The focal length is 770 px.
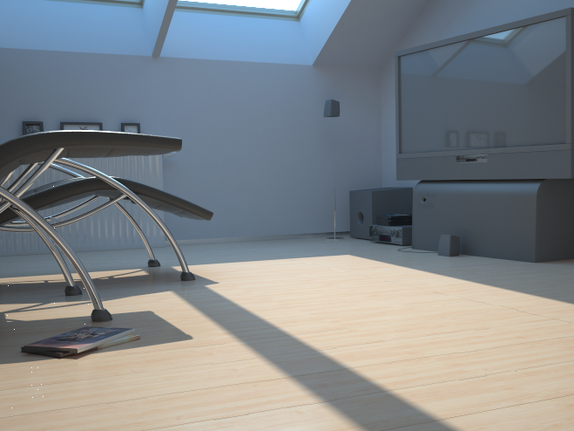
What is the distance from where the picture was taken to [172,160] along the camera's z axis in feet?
20.7

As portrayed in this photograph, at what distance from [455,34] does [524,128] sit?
5.26 feet

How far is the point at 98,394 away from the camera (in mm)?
1928

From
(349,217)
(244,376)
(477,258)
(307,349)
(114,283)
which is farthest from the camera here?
(349,217)

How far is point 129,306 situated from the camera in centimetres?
328

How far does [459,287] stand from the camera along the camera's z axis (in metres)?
3.55

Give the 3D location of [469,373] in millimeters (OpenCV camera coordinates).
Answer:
(480, 415, 1993)

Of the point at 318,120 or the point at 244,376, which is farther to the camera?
the point at 318,120

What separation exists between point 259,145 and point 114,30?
57.4 inches

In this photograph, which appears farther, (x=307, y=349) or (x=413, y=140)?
(x=413, y=140)

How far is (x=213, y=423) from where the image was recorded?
1664 millimetres

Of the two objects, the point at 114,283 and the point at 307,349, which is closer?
the point at 307,349

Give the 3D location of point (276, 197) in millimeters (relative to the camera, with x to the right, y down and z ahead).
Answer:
(-86, -153, 6654)

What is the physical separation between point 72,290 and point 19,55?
2840 millimetres

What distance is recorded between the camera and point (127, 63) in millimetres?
6138

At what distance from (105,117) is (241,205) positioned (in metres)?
1.29

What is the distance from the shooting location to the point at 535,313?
2.82 meters

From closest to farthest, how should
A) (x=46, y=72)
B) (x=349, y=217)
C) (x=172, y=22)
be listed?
(x=46, y=72)
(x=172, y=22)
(x=349, y=217)

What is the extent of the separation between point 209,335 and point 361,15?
422 centimetres

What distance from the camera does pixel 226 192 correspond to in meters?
6.48

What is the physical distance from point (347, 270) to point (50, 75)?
117 inches

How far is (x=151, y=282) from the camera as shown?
4051 mm

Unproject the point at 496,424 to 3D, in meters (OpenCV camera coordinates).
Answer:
(0.44, 0.44, 1.58)
